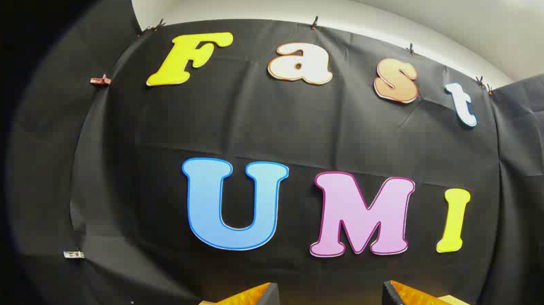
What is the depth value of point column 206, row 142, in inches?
~26.8 in

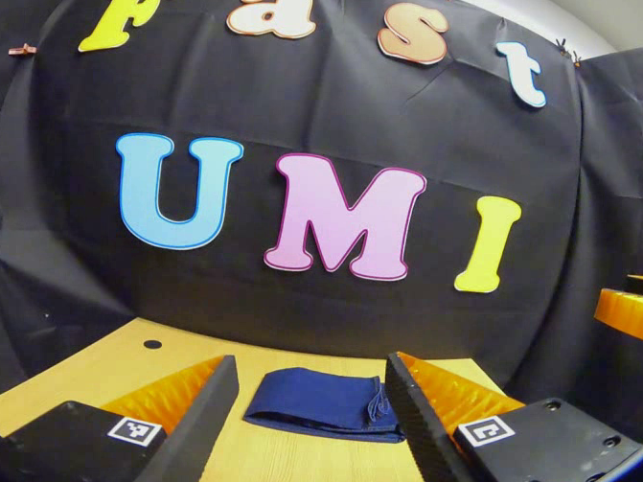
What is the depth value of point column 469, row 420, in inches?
~2.8 in

